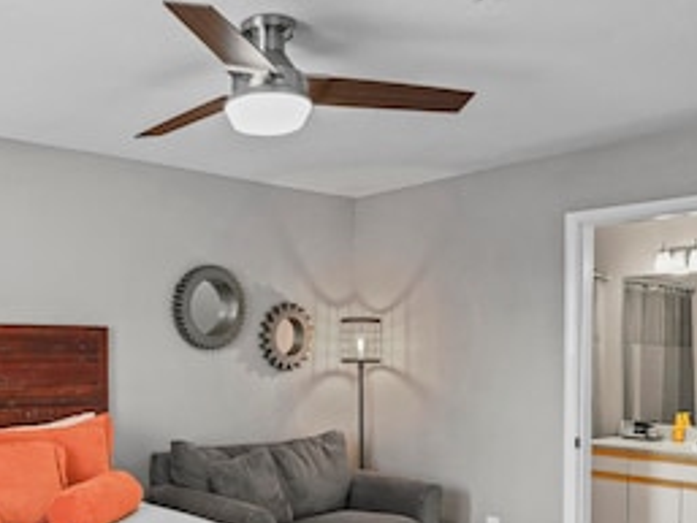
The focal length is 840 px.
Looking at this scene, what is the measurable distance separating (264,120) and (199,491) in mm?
2226

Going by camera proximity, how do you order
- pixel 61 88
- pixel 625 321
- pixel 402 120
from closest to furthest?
pixel 61 88 → pixel 402 120 → pixel 625 321

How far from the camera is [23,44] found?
9.23 ft

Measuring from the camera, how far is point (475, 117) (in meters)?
3.96

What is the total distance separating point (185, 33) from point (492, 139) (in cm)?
200

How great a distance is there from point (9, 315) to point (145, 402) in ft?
3.01

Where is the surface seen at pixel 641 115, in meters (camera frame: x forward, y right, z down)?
(4.00, 1.23, -0.62)

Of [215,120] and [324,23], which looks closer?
[324,23]

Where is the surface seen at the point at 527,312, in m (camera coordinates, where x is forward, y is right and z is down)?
(4.77, 0.94, 0.30)

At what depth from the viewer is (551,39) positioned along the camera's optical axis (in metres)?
3.04

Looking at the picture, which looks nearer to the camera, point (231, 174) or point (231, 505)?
point (231, 505)

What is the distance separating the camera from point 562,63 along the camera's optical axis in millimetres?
3278

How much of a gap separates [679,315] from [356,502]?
2.68 metres

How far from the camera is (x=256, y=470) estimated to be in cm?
429

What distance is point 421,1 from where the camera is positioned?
2653mm

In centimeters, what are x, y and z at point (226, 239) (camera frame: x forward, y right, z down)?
(494, -74, -12)

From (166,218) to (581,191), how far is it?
218 centimetres

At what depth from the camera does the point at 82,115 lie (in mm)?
3637

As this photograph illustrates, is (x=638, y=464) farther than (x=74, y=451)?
Yes

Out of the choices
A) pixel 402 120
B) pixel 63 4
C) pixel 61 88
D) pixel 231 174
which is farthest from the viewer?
pixel 231 174

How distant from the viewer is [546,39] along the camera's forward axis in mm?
3032

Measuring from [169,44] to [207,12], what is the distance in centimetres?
89

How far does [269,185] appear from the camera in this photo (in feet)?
17.1
